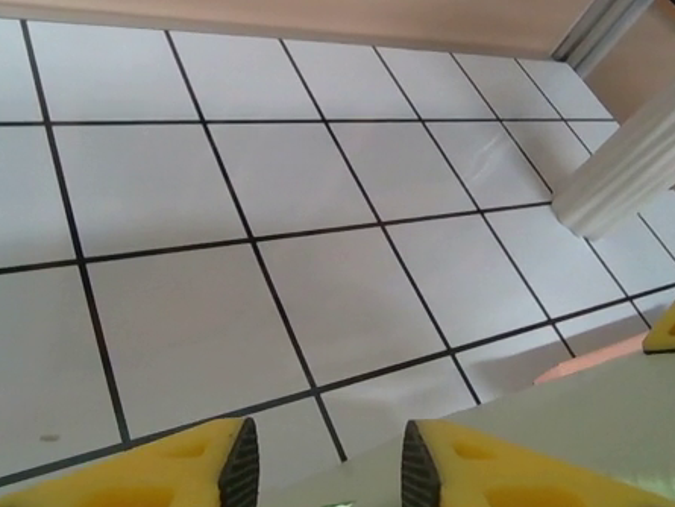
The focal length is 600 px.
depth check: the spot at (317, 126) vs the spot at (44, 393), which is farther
spot at (317, 126)
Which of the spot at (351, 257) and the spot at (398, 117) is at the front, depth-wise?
spot at (351, 257)
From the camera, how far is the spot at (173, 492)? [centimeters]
7.0
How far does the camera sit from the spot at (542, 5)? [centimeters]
67.4
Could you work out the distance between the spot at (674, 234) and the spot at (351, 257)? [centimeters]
36.8
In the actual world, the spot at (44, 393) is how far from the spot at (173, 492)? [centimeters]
22.9
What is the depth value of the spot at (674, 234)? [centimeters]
57.9
